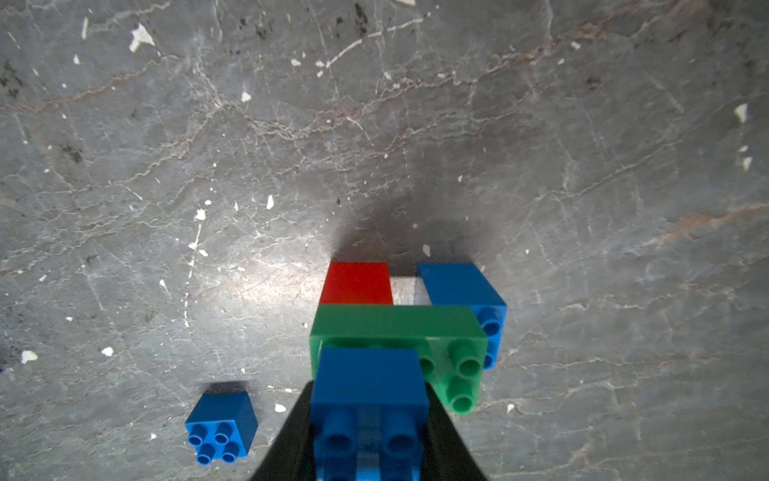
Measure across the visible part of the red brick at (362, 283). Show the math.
Real size ≈ 3.2 cm
Edges: (324, 283), (390, 283)
Size in the image = 390 - 324 = 66 px
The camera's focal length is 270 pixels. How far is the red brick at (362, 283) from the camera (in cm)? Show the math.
Depth = focal length × real size / size in the image = 270 × 3.2 / 66 = 13.1 cm
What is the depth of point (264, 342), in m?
0.17
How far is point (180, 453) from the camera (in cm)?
20.1
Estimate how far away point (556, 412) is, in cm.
18.6
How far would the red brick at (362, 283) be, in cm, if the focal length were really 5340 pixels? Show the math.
Depth = focal length × real size / size in the image = 5340 × 3.2 / 66 = 258.9 cm
